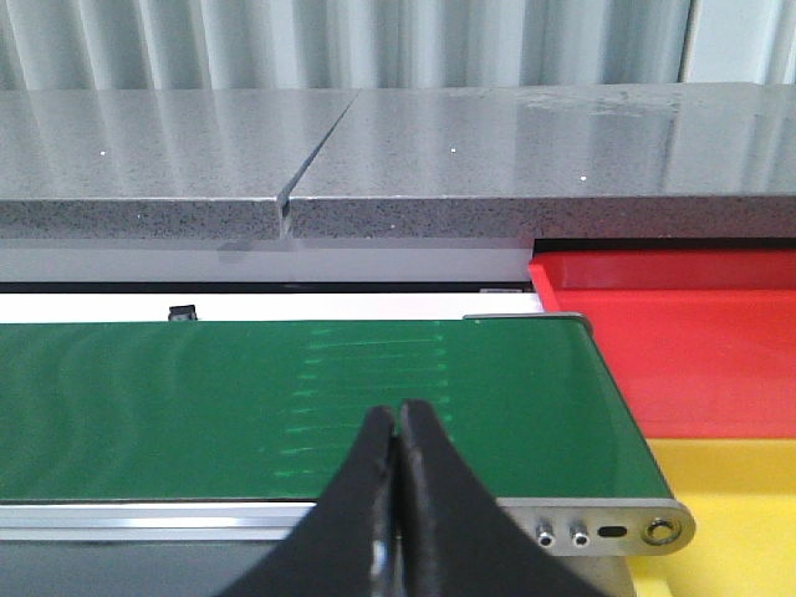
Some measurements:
* **camera range to the red tray at column 694, row 326:** 49.7 centimeters
* **the red tray at column 694, row 326 lateral side:** right
* **gap fingertips the yellow tray at column 736, row 484:** 29.3 centimeters
